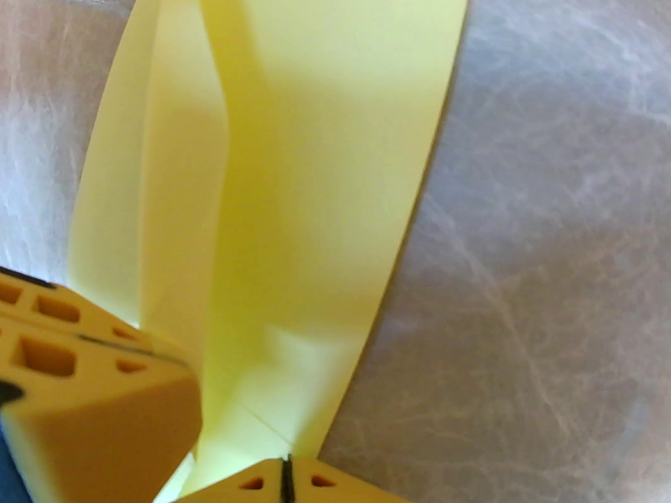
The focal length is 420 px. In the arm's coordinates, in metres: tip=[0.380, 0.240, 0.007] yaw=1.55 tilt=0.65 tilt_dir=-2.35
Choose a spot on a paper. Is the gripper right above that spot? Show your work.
Paper: pixel (335, 66)
Spot straight below the gripper: (292, 454)
Gap right in the picture ≈ 0.012 m
Gap up in the picture ≈ 0.087 m
Picture right, in the arm's axes = (cos(yaw), sin(yaw)) = (cos(1.55), sin(1.55)) = (0.021, 1.000)
Picture up, in the arm's axes = (-sin(yaw), cos(yaw)) = (-1.000, 0.021)
Move = gap right × picture right + gap up × picture up = 0.012 × (0.021, 1.000) + 0.087 × (-1.000, 0.021) = (-0.087, 0.014) m
Target = tip + move = (0.380, 0.240) + (-0.087, 0.014) = (0.293, 0.254) m
Distance to move = √((-0.087)² + 0.014²) = 0.088 m
Lined up (within 0.02 m)? 0.088 ≥ 0.02, so no
